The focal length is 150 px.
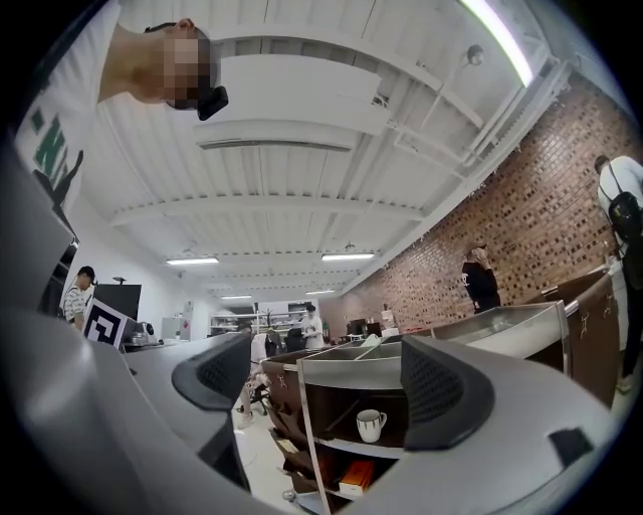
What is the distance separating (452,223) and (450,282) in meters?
0.98

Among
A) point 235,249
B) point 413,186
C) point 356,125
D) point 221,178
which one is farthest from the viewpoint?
point 235,249

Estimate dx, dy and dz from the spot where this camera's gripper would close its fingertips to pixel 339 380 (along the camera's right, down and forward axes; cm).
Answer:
(4.8, 28.5, 24.7)

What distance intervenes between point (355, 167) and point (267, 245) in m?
2.33

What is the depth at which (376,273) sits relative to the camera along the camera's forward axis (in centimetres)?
428.1

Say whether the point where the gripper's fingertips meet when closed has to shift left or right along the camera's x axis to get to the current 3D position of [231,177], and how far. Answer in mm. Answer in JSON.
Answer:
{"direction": "left", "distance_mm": 1155}

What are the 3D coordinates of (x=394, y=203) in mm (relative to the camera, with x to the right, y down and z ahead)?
(1250, -971, 2487)

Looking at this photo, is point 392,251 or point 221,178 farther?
point 392,251

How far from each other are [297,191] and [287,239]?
1261 millimetres

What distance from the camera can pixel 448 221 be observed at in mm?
2124

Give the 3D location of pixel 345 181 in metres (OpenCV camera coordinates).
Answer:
(0.292, -1.064, 1.973)

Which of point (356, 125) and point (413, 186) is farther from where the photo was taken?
point (413, 186)

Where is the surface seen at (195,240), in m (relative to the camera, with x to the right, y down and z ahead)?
(-2.637, -0.355, 2.567)

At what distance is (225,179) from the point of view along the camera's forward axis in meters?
1.61

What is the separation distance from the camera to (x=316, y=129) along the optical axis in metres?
1.05

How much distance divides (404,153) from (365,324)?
4317mm

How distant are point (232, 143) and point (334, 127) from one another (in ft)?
2.91

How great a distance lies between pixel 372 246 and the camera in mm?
3894

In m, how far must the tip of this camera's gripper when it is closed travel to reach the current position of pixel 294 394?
0.59

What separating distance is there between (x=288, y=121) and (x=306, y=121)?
0.15 m

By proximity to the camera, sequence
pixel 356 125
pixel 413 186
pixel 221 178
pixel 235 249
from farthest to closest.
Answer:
1. pixel 235 249
2. pixel 413 186
3. pixel 221 178
4. pixel 356 125

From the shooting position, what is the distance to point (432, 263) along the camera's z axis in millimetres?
2492

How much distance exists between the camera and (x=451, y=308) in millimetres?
2075

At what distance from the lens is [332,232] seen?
304.2cm

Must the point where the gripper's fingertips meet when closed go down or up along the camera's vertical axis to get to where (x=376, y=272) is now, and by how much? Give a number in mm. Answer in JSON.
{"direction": "down", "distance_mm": 351}

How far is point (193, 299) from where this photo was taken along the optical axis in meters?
3.75
